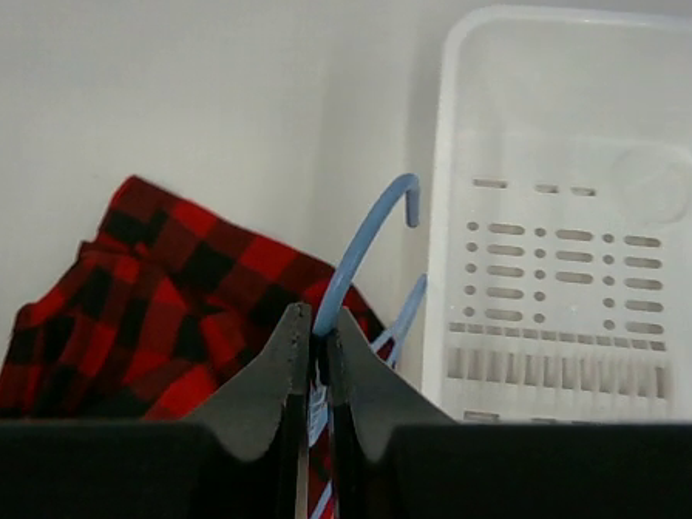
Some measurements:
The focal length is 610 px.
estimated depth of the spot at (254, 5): 60.3 centimetres
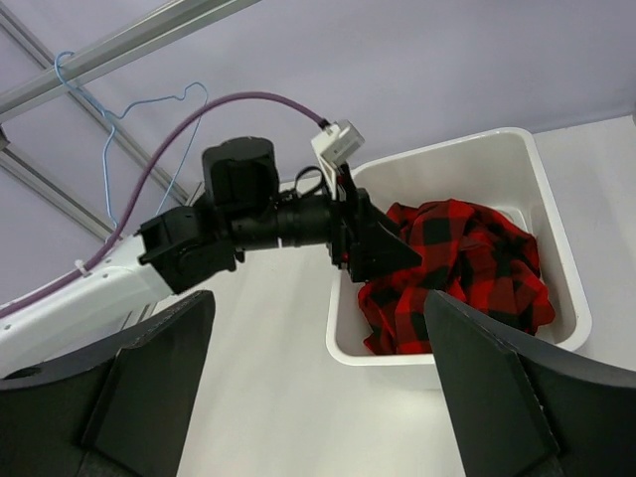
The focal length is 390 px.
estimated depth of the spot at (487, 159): 61.2 centimetres
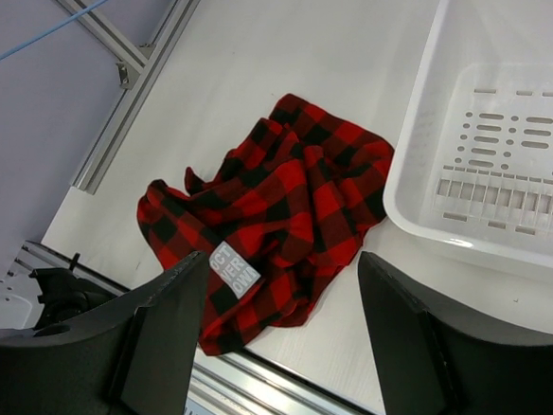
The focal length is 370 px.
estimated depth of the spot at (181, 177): 71.8 centimetres
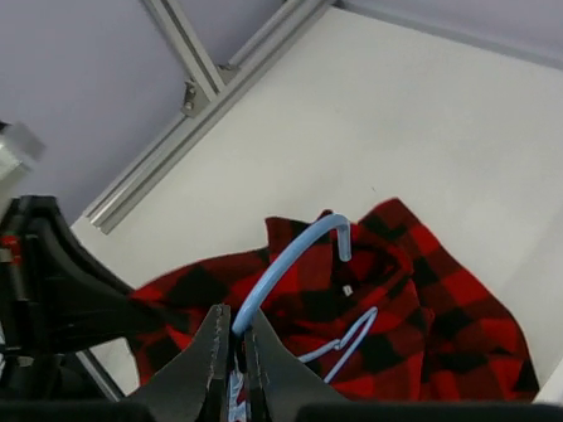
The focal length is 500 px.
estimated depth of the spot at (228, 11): 91.5 centimetres
